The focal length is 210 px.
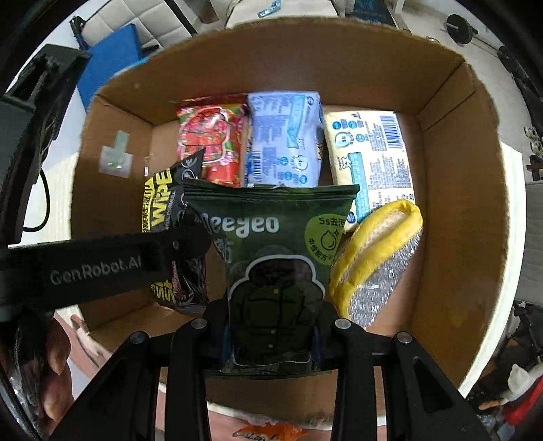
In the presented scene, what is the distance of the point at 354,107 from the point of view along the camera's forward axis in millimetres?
167

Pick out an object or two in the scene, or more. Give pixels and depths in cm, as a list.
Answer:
- red floral pack (210,142): 16.6 cm
- light blue pack (285,136): 14.7 cm
- black pack (163,207): 13.6 cm
- dark green wipes pack (275,258): 7.4 cm

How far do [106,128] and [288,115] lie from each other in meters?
0.184

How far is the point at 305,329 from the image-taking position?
7.8 cm

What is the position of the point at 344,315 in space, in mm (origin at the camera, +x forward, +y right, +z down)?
(130, 51, 60)

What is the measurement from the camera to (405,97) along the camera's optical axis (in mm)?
132

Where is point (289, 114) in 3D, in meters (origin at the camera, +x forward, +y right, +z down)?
(0.144, 0.014, -0.089)

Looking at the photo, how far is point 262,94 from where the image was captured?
0.151 meters

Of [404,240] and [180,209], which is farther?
[180,209]

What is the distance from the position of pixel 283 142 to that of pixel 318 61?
0.073 meters

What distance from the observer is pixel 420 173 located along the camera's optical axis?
15.9 centimetres

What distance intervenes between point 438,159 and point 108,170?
0.319m

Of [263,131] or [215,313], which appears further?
[263,131]

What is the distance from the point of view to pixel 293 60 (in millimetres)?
116

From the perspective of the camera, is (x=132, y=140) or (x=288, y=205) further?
(x=132, y=140)

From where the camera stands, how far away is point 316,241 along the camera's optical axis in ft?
0.244

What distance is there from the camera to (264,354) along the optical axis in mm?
79

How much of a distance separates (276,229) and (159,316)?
0.209 meters
